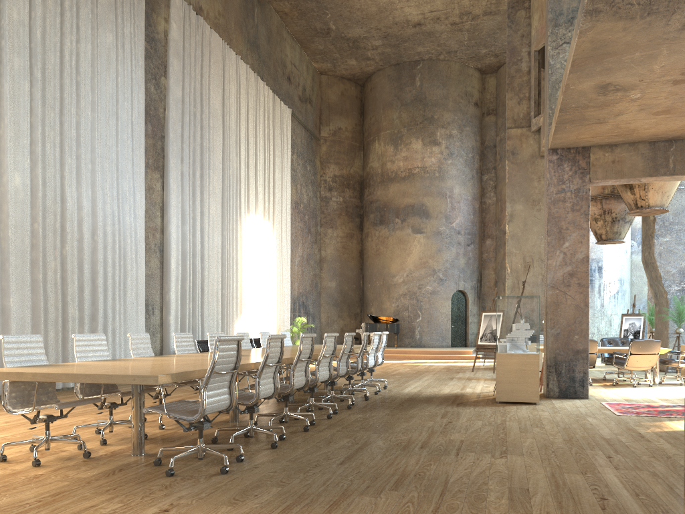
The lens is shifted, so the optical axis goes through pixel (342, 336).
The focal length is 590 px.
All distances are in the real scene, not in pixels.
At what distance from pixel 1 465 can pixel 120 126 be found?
8649mm

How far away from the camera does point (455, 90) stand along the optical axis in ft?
75.7

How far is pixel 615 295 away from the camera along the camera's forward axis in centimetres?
2183

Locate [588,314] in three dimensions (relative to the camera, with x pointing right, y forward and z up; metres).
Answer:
(3.75, 8.97, 0.34)

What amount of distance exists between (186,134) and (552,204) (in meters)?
8.70

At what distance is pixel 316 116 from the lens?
23794 millimetres

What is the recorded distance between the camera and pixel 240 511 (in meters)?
3.45

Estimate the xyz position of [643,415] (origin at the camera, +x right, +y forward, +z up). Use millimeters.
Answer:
(3706, 7245, -970)

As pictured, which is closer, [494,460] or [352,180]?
[494,460]

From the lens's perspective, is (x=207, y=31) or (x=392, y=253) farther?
(x=392, y=253)

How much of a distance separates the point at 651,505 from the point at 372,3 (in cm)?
1939

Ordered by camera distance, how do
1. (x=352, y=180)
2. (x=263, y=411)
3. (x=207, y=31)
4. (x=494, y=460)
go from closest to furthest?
(x=494, y=460), (x=263, y=411), (x=207, y=31), (x=352, y=180)

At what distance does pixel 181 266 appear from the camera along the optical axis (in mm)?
13616

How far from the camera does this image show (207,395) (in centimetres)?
438

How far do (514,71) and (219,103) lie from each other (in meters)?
7.96

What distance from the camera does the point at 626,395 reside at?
31.0 ft

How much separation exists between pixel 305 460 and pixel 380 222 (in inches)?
787

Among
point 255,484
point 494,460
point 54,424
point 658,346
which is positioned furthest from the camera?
point 658,346

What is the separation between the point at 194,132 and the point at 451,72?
13.1m

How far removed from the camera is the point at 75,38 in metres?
10.2

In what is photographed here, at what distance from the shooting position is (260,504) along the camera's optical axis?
3.59 meters

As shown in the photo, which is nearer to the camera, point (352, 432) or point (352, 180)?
point (352, 432)

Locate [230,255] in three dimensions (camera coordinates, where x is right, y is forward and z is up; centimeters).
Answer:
(-303, 1591, 218)
